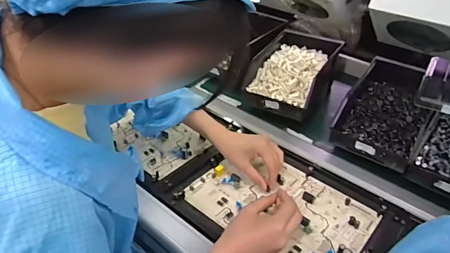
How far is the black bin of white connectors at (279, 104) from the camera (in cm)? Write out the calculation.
Edge pixels: (301, 32), (274, 114)
Actual size: about 20.3 cm
Apparent size = sqrt((301 - 274)^2 + (114 - 32)^2) = 86 px
Focal length: about 350 px
Distance from the camera = focal length * actual size / apparent size = 350 * 20.3 / 86 = 82.6 cm
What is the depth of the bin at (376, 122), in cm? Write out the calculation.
Edge pixels: (406, 64), (365, 159)
Actual size: about 20.8 cm
Apparent size = sqrt((406 - 365)^2 + (159 - 64)^2) = 103 px
Distance from the camera = focal length * actual size / apparent size = 350 * 20.8 / 103 = 70.7 cm
